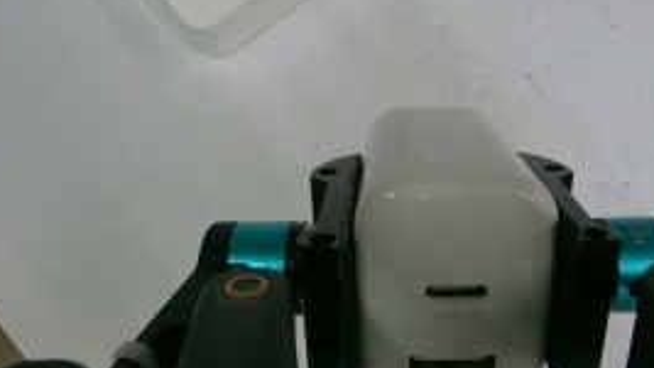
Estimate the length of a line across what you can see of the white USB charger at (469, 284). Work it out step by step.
Physical size ≈ 3.1 cm
Edge pixels: (358, 284), (549, 284)
Size in pixels = 549 - 358 = 191 px
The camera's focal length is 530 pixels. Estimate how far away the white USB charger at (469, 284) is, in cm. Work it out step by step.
Depth = focal length * physical size / size in pixels = 530 * 3.1 / 191 = 8.6 cm
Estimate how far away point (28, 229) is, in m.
0.213
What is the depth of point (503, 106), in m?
0.235
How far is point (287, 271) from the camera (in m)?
0.088
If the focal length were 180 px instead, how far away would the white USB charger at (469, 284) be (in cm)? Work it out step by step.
Depth = focal length * physical size / size in pixels = 180 * 3.1 / 191 = 2.9 cm
